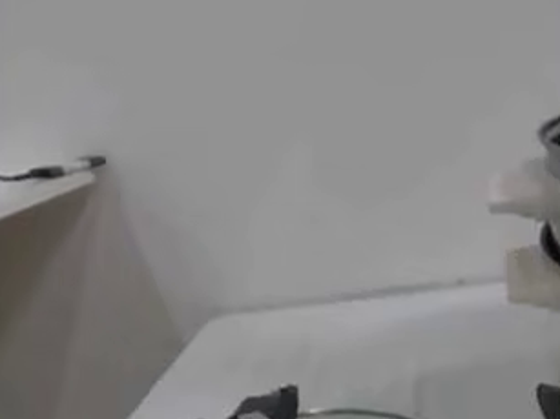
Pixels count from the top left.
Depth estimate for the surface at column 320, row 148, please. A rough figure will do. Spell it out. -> seventy-one centimetres
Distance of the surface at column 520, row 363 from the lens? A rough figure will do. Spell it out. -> fifty-one centimetres
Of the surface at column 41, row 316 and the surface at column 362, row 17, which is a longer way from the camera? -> the surface at column 41, row 316
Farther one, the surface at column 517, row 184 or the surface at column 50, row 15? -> the surface at column 50, row 15
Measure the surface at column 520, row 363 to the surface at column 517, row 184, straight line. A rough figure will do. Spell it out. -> twenty-three centimetres
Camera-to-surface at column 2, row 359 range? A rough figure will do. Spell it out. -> ninety centimetres
